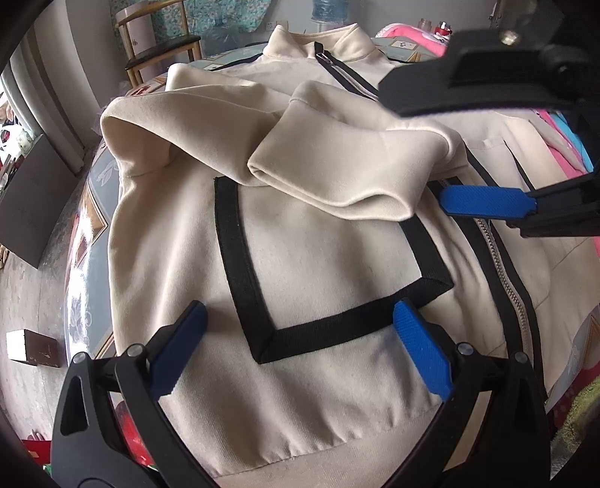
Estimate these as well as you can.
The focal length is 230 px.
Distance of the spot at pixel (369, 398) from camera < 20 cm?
yep
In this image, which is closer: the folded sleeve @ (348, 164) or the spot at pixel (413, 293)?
the spot at pixel (413, 293)
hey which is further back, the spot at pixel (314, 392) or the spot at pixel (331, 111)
the spot at pixel (331, 111)
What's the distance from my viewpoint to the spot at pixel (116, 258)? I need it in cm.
11.3 cm
